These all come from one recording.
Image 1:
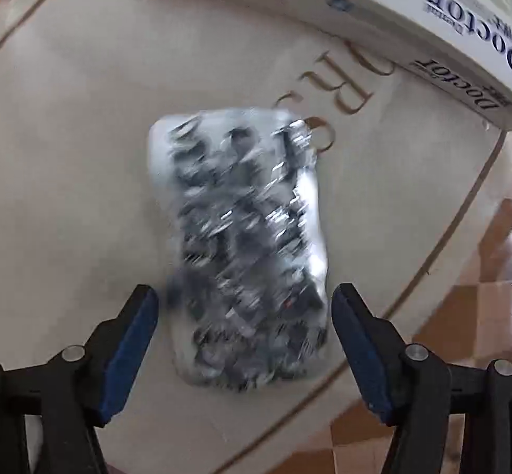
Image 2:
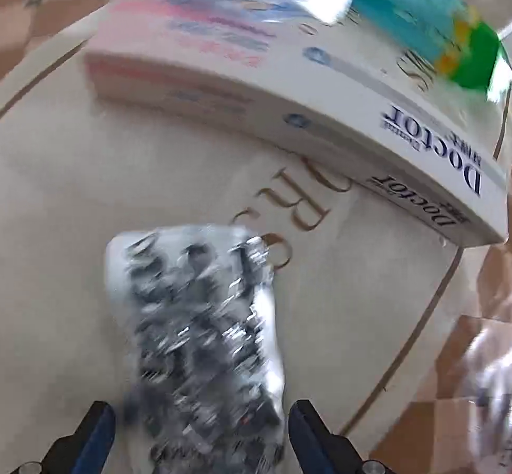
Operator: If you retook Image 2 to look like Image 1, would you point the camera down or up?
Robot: down
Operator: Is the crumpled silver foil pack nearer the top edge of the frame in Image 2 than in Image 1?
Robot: no
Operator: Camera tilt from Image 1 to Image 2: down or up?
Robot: up
